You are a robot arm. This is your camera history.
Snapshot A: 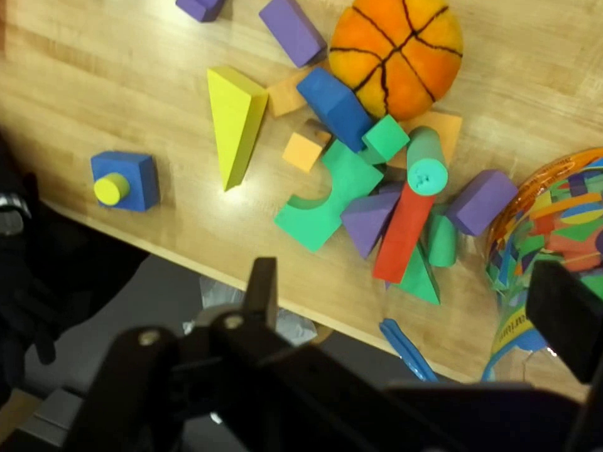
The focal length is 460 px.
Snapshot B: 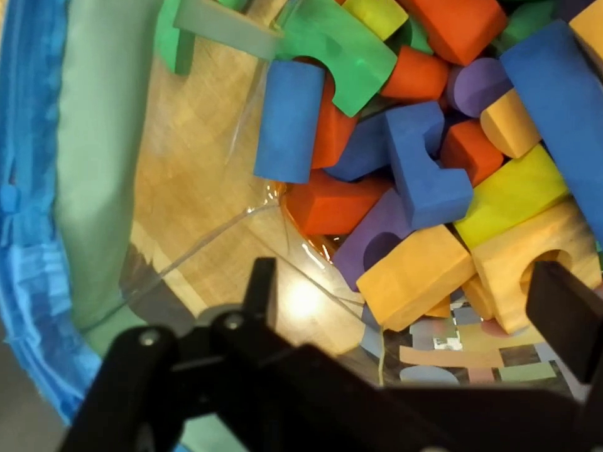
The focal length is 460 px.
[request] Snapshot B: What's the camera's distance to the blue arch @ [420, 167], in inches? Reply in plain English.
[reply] About 11.4 inches.
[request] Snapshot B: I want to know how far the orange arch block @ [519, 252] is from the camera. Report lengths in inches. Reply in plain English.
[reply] Estimated at 11.4 inches.
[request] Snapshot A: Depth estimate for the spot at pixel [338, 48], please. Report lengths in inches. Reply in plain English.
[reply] About 18.6 inches.
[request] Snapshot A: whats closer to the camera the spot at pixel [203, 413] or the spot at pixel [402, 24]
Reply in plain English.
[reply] The spot at pixel [203, 413] is nearer the lens.
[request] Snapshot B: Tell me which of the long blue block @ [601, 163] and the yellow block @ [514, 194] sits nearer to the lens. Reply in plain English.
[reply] The long blue block.
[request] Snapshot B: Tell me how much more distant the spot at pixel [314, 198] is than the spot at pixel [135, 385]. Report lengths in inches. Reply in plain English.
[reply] Roughly 9.5 inches.
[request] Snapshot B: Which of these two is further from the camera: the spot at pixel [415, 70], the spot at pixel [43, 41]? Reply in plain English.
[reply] It would be the spot at pixel [415, 70].
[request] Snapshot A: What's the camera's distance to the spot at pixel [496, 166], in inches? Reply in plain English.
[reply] It's 22.1 inches away.
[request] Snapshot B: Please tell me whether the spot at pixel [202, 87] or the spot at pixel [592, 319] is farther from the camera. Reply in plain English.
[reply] Looks like the spot at pixel [202, 87].
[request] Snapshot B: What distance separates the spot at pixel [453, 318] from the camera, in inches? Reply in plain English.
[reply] Roughly 14.2 inches.
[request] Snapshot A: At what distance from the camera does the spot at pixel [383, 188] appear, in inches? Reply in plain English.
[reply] I'd say 22.6 inches.
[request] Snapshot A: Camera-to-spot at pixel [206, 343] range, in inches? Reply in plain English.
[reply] 4.4 inches.
